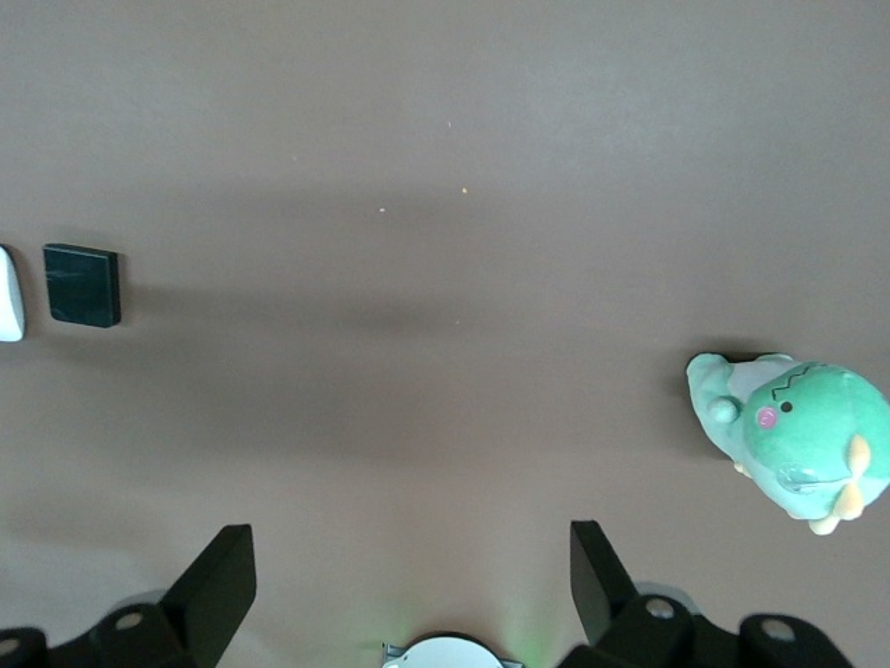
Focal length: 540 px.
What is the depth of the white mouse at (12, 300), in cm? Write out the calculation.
True span ≈ 9.0 cm
Opposite edges: (12, 263), (12, 341)
Apparent span = 341 - 263 = 78 px
Depth = focal length * true span / apparent span = 540 * 9.0 / 78 = 62.3 cm
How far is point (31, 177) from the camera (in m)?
0.55
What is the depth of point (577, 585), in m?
0.14
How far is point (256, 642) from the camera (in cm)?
74.3
